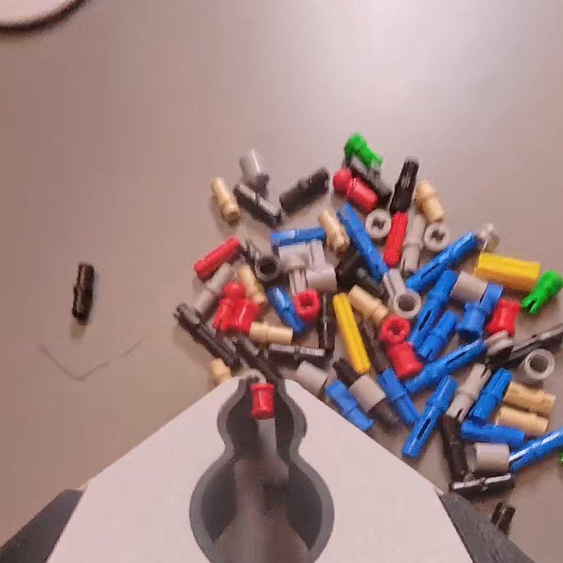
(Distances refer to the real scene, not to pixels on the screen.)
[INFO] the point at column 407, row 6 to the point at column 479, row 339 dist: 11.3 cm
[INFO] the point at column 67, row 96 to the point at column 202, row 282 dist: 8.1 cm
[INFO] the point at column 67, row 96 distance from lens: 21.1 cm
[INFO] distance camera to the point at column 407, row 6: 21.5 cm
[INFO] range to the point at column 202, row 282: 17.9 cm
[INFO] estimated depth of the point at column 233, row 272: 17.7 cm
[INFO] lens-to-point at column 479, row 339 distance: 16.0 cm
